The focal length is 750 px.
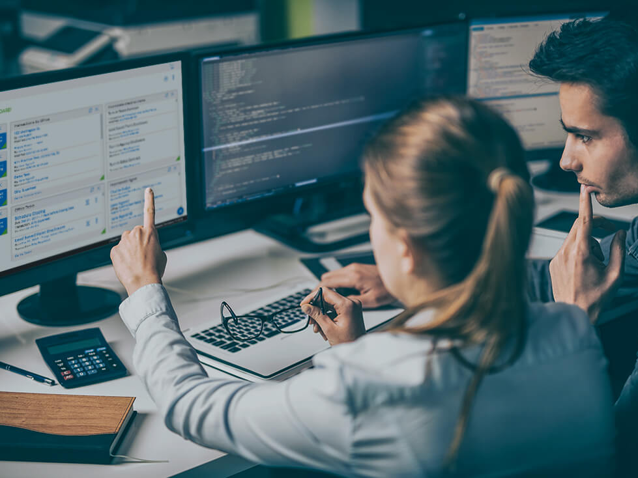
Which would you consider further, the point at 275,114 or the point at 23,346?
the point at 275,114

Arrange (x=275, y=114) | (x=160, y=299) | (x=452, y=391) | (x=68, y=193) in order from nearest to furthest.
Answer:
(x=452, y=391) → (x=160, y=299) → (x=68, y=193) → (x=275, y=114)

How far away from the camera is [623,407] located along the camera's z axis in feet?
3.62

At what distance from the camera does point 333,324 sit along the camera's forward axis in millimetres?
1165

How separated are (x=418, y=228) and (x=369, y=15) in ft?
7.51

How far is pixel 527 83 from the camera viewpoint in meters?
1.91

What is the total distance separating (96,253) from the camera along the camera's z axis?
4.47ft

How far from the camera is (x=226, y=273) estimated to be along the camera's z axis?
161 cm

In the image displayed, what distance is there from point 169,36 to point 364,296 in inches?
60.5

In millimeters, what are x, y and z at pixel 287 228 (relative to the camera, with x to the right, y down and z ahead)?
(-75, -24, 1784)

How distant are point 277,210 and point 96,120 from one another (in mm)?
677

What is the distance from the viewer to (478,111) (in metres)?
0.80

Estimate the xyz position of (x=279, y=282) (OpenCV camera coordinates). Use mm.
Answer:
(-83, 91, 1552)

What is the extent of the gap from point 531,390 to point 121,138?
855 millimetres

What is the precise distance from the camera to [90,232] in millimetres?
1346

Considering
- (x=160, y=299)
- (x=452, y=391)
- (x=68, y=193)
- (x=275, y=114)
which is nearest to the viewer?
(x=452, y=391)

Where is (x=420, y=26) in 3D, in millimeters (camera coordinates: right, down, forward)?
(239, -504, 1763)

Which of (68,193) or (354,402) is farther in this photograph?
(68,193)

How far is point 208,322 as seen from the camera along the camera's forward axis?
52.5 inches

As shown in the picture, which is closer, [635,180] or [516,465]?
[516,465]

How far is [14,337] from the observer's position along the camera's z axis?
1.33m

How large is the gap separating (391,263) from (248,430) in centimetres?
25

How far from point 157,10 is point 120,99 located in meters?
1.48
